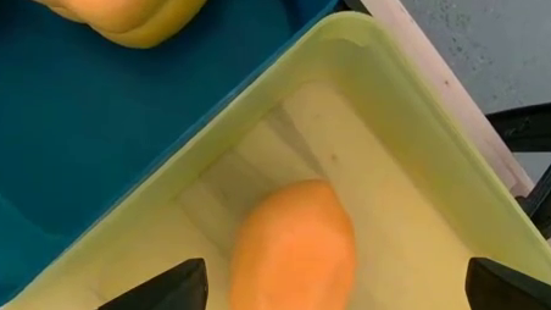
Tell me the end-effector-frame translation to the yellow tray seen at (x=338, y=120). Right: 8 millimetres, up: 27 millimetres and forward: 119 millimetres.
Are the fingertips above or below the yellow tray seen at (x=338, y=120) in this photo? Below.
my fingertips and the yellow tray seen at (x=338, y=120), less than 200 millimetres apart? Yep.
